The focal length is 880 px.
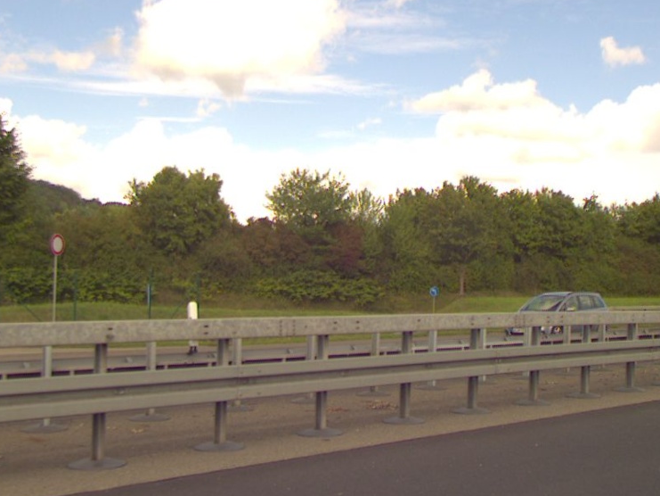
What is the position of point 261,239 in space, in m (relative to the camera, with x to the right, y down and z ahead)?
(-5.76, -0.63, 73.22)

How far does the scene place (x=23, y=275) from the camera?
6385 cm

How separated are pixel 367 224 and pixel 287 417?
67.1 m

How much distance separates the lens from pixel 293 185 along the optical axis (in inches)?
3094

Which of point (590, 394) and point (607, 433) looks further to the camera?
point (590, 394)

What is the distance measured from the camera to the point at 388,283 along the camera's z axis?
78189 millimetres

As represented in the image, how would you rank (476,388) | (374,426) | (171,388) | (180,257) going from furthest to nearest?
(180,257), (476,388), (374,426), (171,388)

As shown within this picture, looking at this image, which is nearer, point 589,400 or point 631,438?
point 631,438

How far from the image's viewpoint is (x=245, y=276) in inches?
2854

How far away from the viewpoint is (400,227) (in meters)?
79.9

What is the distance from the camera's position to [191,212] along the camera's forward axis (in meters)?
72.0

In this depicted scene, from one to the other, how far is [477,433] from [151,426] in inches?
137

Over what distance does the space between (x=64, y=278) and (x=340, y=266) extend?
79.1 ft

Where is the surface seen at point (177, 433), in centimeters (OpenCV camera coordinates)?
(-162, 188, 921)

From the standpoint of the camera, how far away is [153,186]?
71581 mm

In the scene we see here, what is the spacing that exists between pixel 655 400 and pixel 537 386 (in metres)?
2.27

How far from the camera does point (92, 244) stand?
6795cm

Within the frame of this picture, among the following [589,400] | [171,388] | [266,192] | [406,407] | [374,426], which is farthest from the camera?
[266,192]

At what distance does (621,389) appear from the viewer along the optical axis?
13.6m

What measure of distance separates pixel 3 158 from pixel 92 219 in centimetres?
2374

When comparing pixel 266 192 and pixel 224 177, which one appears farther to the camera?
pixel 266 192

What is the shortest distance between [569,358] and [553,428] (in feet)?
8.22

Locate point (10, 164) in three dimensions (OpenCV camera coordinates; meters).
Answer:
(-16.55, -4.11, 45.26)
